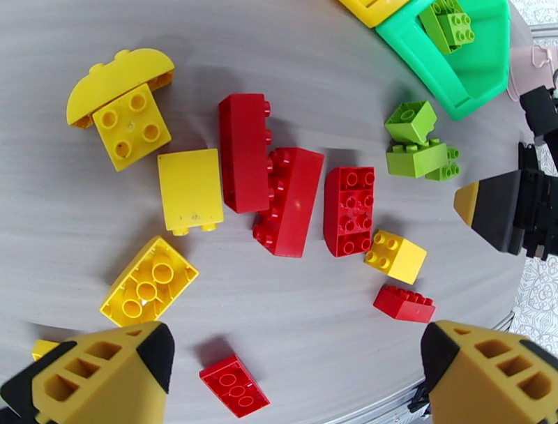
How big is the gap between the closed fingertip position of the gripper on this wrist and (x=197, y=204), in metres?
0.088

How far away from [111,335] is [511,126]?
0.545 metres

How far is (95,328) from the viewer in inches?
6.03

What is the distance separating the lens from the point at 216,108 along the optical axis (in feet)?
0.560

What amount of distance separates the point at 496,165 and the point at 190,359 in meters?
0.443

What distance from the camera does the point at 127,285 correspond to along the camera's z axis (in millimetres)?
147

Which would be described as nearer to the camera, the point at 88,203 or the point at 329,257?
the point at 88,203

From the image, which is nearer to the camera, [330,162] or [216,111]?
[216,111]

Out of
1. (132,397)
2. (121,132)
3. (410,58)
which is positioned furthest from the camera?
(410,58)

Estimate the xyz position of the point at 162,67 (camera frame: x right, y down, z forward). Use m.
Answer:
(-0.063, -0.070, 0.124)

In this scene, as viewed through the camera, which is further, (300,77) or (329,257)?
(329,257)

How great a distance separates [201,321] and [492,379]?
0.601 ft

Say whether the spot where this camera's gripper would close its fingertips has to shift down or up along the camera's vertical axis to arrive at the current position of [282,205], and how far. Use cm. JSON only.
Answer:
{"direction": "up", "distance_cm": 4.9}

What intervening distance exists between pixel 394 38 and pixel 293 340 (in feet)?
0.823

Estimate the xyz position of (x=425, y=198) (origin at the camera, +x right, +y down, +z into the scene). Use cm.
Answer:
(13.6, -0.8, 26.9)

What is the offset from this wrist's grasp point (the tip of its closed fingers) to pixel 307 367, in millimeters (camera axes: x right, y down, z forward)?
(16, 100, 148)

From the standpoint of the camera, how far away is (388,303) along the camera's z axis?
0.246 metres

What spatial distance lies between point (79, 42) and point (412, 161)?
253 millimetres

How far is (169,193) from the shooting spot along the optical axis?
5.44 inches

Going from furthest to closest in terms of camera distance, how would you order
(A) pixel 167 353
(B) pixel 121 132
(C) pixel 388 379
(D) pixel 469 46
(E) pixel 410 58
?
1. (C) pixel 388 379
2. (D) pixel 469 46
3. (E) pixel 410 58
4. (B) pixel 121 132
5. (A) pixel 167 353

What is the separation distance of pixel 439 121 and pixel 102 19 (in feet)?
1.018

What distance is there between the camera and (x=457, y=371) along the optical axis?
65mm

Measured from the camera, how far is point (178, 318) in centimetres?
18.0

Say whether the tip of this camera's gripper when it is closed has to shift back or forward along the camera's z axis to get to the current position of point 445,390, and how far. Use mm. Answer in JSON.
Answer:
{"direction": "back", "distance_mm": 22}

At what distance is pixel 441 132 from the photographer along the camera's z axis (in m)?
0.268

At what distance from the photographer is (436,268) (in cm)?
30.0

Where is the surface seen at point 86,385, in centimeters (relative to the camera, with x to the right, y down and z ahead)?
(-4.8, 4.2, 4.5)
